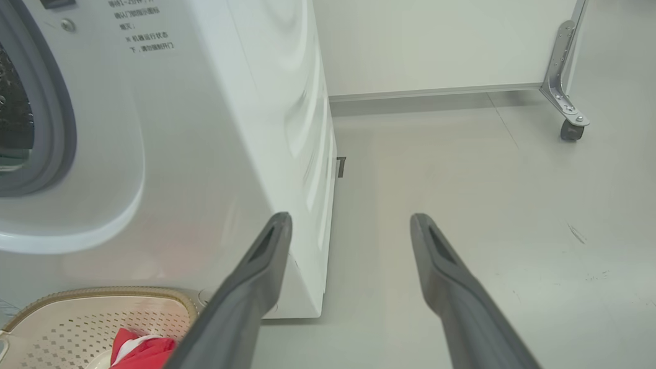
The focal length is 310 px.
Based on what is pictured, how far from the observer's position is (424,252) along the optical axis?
99 mm

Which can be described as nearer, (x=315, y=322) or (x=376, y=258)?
(x=315, y=322)

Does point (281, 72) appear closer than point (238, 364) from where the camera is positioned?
No

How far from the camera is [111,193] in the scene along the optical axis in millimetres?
316

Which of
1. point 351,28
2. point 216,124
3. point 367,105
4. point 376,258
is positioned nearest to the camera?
point 216,124

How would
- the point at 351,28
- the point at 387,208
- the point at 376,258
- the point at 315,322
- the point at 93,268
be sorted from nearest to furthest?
1. the point at 93,268
2. the point at 315,322
3. the point at 376,258
4. the point at 387,208
5. the point at 351,28

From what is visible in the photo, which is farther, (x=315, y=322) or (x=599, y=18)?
(x=599, y=18)

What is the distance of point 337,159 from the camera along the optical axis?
816mm

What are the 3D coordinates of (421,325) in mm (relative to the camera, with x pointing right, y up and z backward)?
(145, -221, -452)

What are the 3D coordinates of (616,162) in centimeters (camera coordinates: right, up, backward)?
(64.5, 5.1, -65.0)

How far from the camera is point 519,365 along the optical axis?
0.06 metres

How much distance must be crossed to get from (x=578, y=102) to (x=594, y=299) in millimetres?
659

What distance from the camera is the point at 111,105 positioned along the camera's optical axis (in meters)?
0.25

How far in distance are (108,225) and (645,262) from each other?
796 millimetres

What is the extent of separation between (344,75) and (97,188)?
2.208 ft

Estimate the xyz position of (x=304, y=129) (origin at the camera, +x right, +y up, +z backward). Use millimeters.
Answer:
(-35, 79, -451)

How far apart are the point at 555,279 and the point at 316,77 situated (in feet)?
1.80

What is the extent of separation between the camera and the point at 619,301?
0.43m

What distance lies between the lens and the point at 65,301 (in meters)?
0.41

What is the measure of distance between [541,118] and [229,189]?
0.88 m

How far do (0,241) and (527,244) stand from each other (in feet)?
2.60

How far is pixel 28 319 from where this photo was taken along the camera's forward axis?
1.309 feet

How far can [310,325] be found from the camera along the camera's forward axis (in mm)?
482
